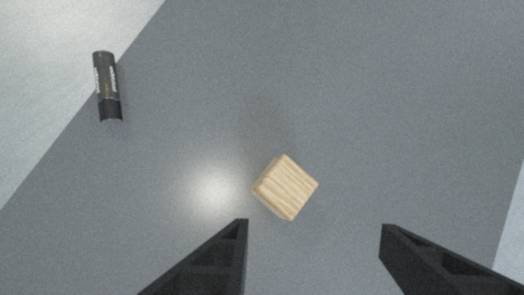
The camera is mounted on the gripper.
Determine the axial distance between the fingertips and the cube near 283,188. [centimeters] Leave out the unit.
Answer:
8.5
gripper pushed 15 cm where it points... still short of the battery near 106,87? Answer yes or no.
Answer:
No.
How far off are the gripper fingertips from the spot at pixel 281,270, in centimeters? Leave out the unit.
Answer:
12.4
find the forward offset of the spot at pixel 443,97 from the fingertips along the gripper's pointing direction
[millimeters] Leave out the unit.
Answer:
177
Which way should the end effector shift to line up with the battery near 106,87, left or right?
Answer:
left
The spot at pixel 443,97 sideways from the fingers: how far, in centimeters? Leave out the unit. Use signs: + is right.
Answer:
+15.7
